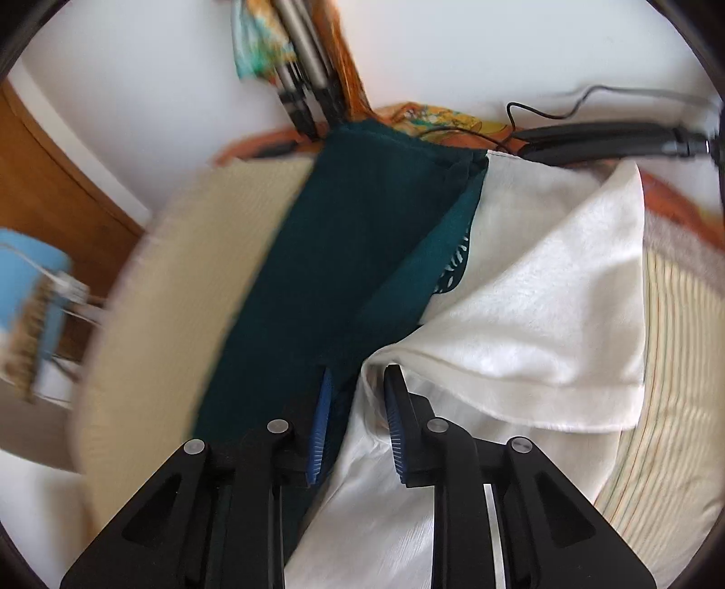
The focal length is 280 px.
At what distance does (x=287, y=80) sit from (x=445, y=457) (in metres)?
0.31

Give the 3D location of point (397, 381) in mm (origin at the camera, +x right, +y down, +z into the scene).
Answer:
(15, 30, 98)

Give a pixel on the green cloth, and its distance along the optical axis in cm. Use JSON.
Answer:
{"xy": [345, 254], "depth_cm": 19.0}

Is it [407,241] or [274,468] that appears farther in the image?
[407,241]

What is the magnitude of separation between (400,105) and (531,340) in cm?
26.1

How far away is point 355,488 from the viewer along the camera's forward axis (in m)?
0.12

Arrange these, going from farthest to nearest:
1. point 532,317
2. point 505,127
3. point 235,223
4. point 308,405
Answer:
point 235,223
point 505,127
point 532,317
point 308,405

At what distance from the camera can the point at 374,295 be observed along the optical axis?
0.16 meters

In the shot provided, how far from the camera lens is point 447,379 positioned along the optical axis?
0.373ft

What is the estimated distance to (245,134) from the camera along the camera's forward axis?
392 mm

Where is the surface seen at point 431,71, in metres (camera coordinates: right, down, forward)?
(0.072, -0.218, 0.191)

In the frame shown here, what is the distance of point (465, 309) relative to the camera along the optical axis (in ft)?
0.43

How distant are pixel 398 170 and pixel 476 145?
0.317 feet

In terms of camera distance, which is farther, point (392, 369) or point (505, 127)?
point (505, 127)

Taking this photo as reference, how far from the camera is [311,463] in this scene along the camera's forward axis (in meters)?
0.07

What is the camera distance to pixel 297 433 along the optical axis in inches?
2.98

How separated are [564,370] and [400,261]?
11.8 centimetres

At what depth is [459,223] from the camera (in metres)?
0.17
